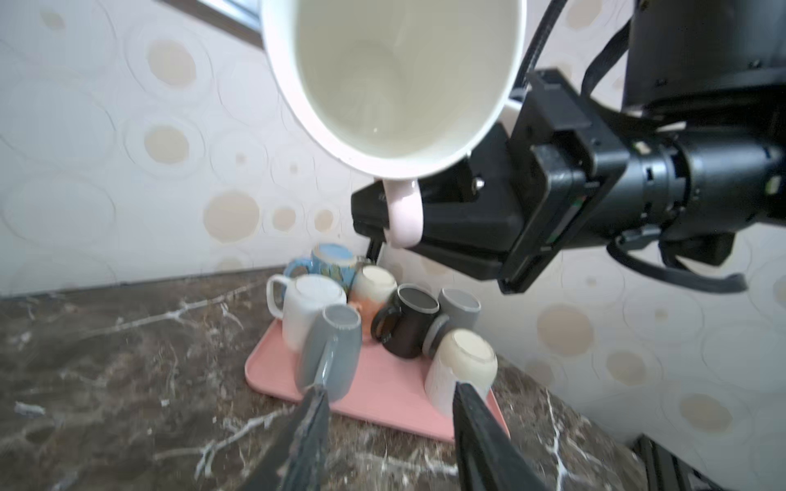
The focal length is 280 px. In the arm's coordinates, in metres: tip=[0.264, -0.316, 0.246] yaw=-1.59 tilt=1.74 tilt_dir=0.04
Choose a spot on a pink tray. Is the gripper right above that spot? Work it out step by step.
Pink tray: pixel (386, 399)
Going straight down, the gripper lands: below the image
Error right in the image ≈ 0.073 m
Error up in the image ≈ 0.244 m
Image right, in the arm's axes = (cos(yaw), sin(yaw)) = (cos(-1.59), sin(-1.59)) = (-0.019, -1.000)
Image up, in the arm's axes = (-sin(yaw), cos(yaw)) = (1.000, -0.019)
Move = error right × image right + error up × image up = 0.073 × (-0.019, -1.000) + 0.244 × (1.000, -0.019) = (0.243, -0.078) m
Target = tip + move = (0.264, -0.316) + (0.243, -0.078) = (0.507, -0.394) m
Length of the move = √(0.243² + (-0.078)²) = 0.255 m
Lined up (within 0.02 m)? 0.255 ≥ 0.02, so no
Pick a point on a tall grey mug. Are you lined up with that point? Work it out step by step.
Tall grey mug: pixel (331, 348)
Going straight down, the gripper lands: below the image
Error right in the image ≈ -0.022 m
Error up in the image ≈ 0.210 m
Image right, in the arm's axes = (cos(yaw), sin(yaw)) = (cos(-1.59), sin(-1.59)) = (-0.019, -1.000)
Image up, in the arm's axes = (-sin(yaw), cos(yaw)) = (1.000, -0.019)
Move = error right × image right + error up × image up = -0.022 × (-0.019, -1.000) + 0.210 × (1.000, -0.019) = (0.210, 0.018) m
Target = tip + move = (0.264, -0.316) + (0.210, 0.018) = (0.474, -0.298) m
Length of the move = √(0.210² + 0.018²) = 0.211 m
Lined up (within 0.02 m)? 0.211 ≥ 0.02, so no
